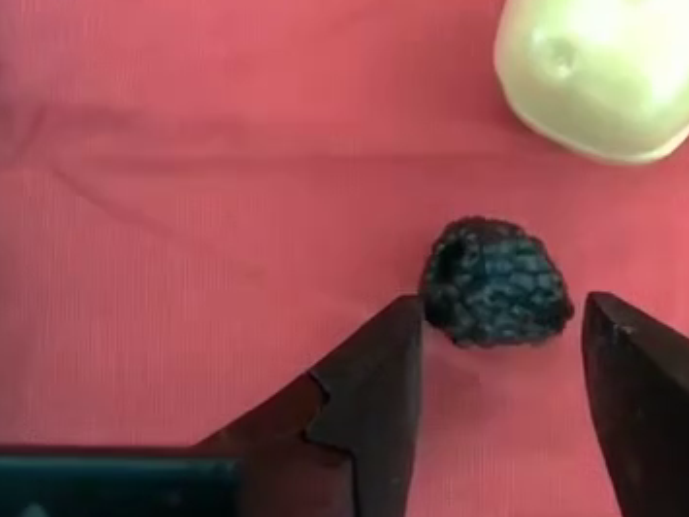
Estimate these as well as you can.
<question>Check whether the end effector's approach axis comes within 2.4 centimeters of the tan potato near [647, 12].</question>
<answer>nope</answer>
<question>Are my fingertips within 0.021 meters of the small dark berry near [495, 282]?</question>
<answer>yep</answer>
